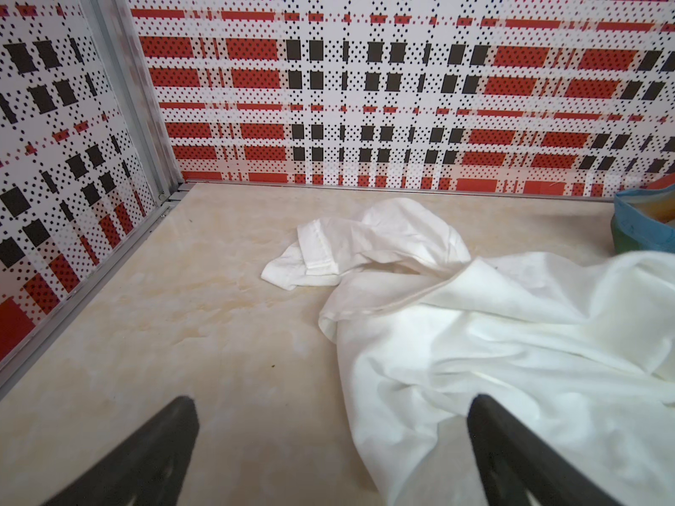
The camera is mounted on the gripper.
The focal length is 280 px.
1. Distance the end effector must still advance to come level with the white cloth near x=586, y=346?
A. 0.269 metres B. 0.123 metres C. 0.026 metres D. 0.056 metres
D
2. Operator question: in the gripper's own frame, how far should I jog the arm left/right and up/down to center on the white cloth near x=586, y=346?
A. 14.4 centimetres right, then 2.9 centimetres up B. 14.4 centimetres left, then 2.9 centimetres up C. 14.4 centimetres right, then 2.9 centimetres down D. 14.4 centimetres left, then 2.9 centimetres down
C
